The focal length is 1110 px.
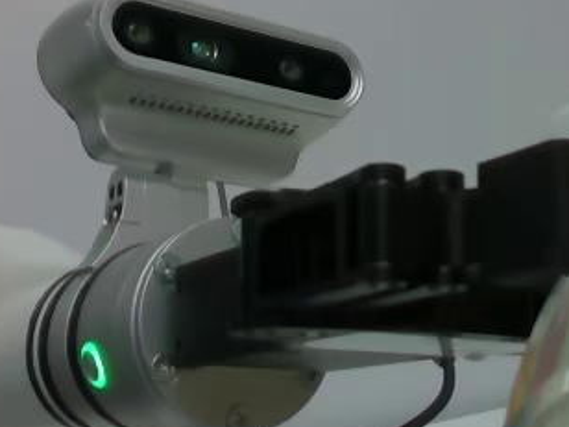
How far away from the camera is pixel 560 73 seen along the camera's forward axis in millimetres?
778

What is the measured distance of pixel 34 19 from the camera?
0.732 m

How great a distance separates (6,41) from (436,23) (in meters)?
0.281

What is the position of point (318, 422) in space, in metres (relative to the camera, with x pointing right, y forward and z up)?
(0.024, 0.792, -0.148)

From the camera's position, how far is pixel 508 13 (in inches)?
30.25

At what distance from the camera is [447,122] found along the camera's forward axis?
2.537 feet

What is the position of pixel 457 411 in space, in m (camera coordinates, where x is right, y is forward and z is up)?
(0.125, 0.802, -0.144)

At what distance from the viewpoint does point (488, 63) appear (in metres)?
0.771

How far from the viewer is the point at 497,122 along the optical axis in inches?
30.59

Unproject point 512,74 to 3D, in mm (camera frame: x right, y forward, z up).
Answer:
(160, 774, 98)

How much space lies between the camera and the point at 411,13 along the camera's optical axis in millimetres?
761

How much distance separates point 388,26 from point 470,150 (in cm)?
10.3

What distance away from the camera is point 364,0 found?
0.757m

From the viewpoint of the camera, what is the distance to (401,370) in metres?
0.795

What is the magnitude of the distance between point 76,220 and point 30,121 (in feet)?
0.230
